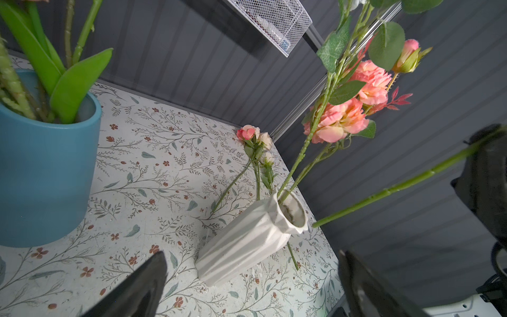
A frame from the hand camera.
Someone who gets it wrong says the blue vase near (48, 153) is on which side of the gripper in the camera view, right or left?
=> right
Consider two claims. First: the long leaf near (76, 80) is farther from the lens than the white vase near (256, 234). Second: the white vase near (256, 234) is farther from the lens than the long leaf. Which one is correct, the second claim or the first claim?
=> the second claim
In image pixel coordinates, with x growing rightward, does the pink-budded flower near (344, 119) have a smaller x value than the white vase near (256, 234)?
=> no
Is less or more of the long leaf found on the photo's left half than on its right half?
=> more
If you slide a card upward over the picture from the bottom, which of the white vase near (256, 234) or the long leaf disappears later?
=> the long leaf
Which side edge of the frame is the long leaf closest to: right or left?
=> left
